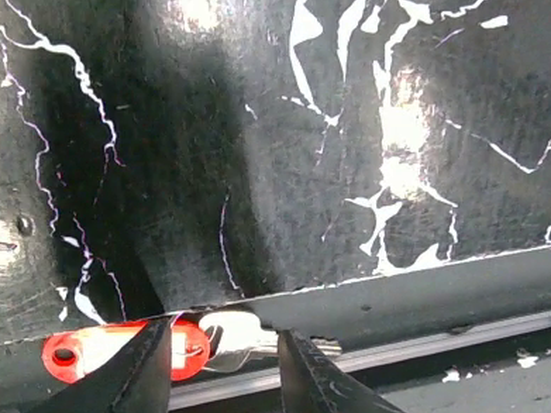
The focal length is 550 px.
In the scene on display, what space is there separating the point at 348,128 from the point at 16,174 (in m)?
0.075

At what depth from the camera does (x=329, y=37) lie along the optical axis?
0.403 ft

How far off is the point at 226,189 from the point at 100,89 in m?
0.036

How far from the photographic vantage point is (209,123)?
4.82 inches

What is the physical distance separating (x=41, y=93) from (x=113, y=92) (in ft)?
0.047

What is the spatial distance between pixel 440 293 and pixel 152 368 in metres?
0.102

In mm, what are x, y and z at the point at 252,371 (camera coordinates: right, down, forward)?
(-7, 52, 169)

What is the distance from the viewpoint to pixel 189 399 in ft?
0.535

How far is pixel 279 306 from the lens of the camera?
16.6 cm

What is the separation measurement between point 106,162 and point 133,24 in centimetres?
2.9

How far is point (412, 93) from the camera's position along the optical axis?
13.4 cm

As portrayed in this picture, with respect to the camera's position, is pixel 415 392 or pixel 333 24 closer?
pixel 333 24

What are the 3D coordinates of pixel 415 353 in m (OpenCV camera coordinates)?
(0.046, 0.049, 0.181)

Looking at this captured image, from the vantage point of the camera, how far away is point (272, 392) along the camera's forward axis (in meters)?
0.167

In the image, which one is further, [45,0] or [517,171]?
[517,171]

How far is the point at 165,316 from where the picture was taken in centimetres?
14.0

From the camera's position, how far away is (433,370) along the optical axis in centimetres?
18.0

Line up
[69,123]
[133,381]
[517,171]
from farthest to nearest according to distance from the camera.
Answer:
[517,171]
[69,123]
[133,381]

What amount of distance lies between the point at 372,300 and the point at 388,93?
0.225ft

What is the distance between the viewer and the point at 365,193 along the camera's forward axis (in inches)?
5.58

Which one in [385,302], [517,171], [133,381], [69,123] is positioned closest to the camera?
[133,381]

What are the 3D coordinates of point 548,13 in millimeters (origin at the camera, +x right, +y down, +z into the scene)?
(63, -44, 136)

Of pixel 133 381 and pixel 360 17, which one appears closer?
pixel 133 381
